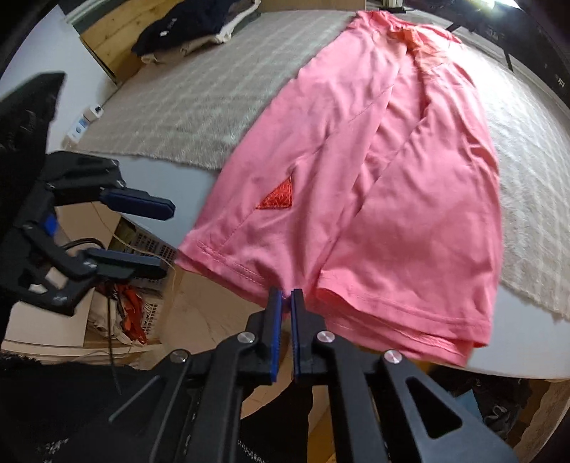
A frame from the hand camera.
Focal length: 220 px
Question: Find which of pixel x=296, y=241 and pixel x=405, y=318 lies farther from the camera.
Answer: Pixel x=296, y=241 is deeper.

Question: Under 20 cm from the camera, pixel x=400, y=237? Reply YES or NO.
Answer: YES.

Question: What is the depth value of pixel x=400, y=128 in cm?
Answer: Looks like 15.7 cm.

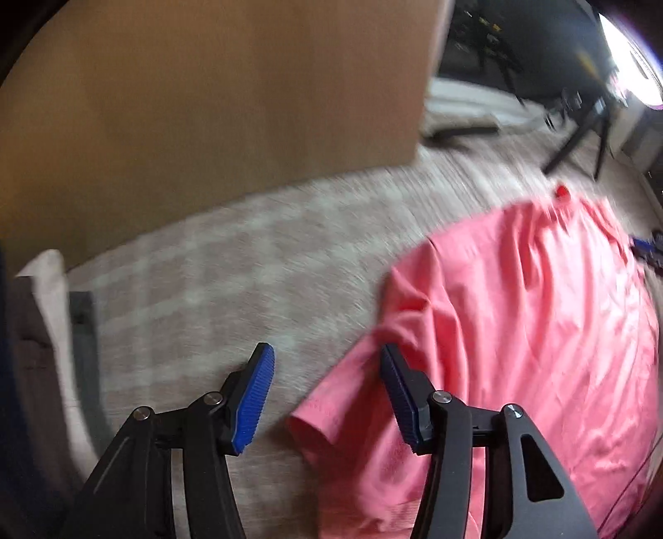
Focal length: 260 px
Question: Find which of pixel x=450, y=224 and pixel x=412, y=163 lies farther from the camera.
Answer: Pixel x=412, y=163 is deeper.

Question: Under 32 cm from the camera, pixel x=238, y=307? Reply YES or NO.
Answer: YES.

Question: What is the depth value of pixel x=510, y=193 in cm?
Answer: Looks like 18.7 cm.

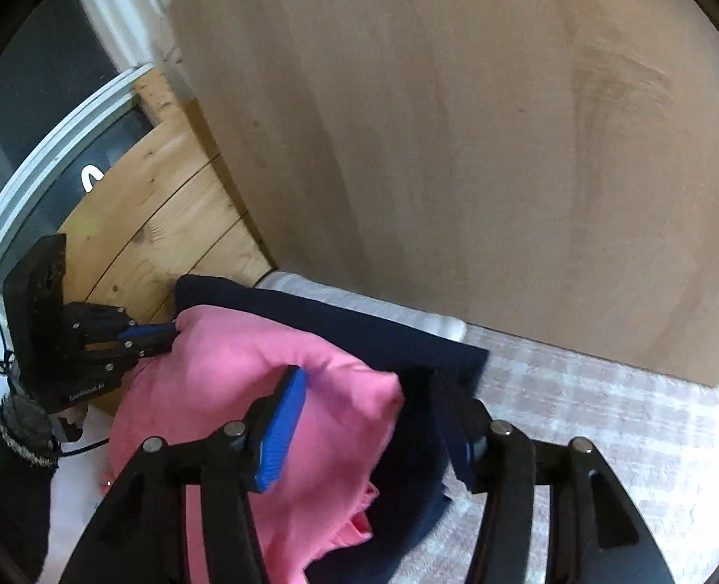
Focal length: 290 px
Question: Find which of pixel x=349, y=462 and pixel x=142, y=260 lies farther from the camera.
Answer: Pixel x=142, y=260 is deeper.

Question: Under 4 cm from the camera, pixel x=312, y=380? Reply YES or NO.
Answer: NO.

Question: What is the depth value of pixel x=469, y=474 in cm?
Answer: Looks like 6.2 cm.

